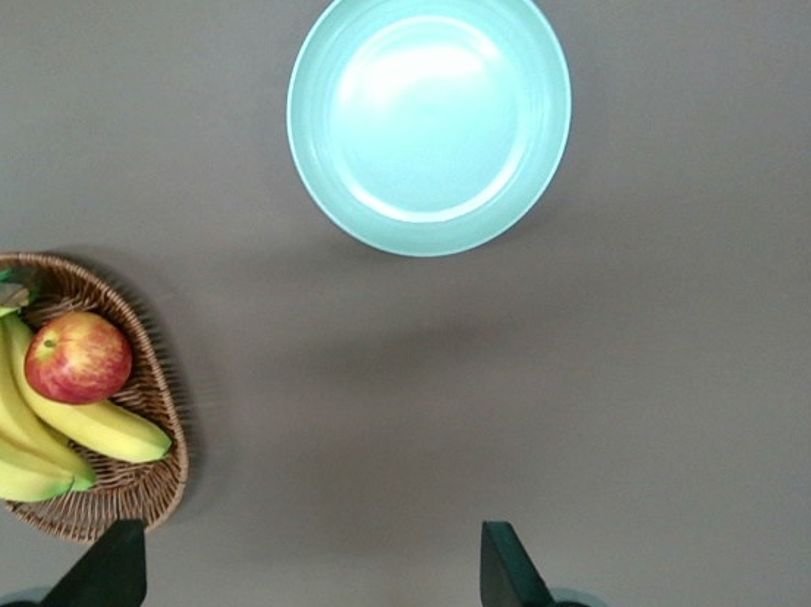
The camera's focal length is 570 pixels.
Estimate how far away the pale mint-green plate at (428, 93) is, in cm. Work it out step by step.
True span ≈ 19.6 cm
Edges: (288, 108), (569, 108)
Span in the image = 569 - 288 = 281 px
Depth = focal length × true span / span in the image = 570 × 19.6 / 281 = 39.8 cm
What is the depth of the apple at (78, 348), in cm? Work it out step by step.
True span ≈ 7.2 cm
Edges: (78, 311), (78, 403)
Span in the image = 403 - 311 = 92 px
Depth = focal length × true span / span in the image = 570 × 7.2 / 92 = 44.6 cm
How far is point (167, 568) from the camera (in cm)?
57.5
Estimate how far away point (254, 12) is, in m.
0.409
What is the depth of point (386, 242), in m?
0.428
